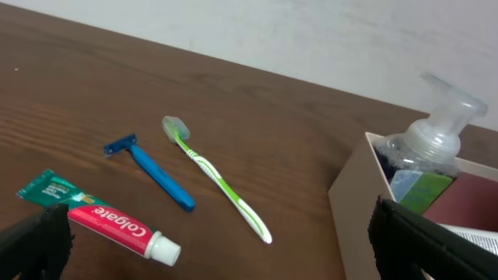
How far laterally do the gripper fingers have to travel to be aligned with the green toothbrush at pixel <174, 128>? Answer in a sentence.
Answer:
Taken left-right from the claw, the green toothbrush is located 5 cm left.
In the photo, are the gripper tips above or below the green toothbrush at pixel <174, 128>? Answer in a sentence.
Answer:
In the photo, the gripper tips are below the green toothbrush at pixel <174, 128>.
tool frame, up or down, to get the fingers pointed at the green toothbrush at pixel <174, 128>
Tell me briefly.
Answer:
Go down.
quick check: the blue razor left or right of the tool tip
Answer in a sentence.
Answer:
To line up with the blue razor, the gripper must shift left.
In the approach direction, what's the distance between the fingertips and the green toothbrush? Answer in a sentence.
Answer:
The forward distance from the fingertips along the approach axis to the green toothbrush is 26 cm.
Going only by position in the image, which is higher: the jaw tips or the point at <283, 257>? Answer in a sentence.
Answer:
In the image, the jaw tips appear higher than the point at <283, 257>.
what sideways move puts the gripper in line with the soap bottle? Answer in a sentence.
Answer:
For the fingers to line up with the soap bottle, the hand should shift 18 cm right.
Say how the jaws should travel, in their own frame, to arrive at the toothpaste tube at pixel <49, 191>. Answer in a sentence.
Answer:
Move the gripper 14 cm left, 11 cm down and 14 cm forward.
